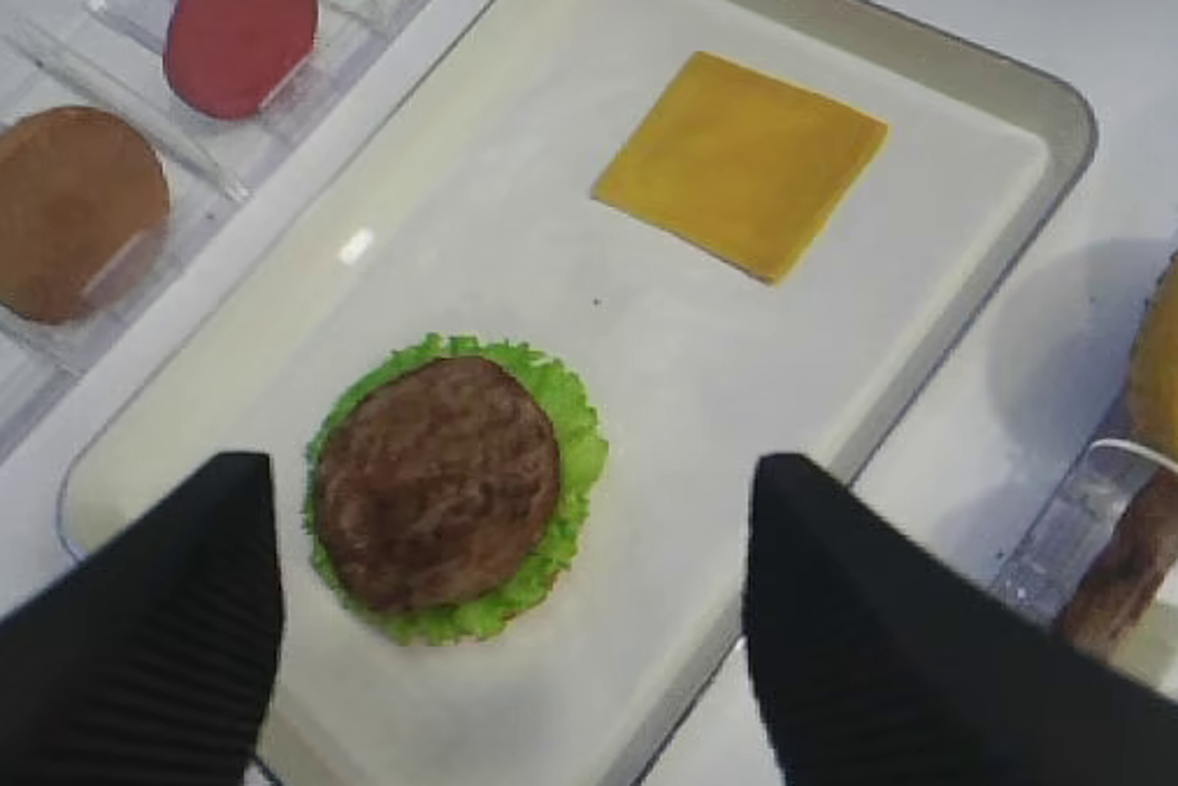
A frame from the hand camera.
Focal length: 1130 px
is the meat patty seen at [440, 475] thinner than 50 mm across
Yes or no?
no
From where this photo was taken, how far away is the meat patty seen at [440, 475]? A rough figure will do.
40 cm
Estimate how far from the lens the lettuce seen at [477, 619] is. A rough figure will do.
39 cm
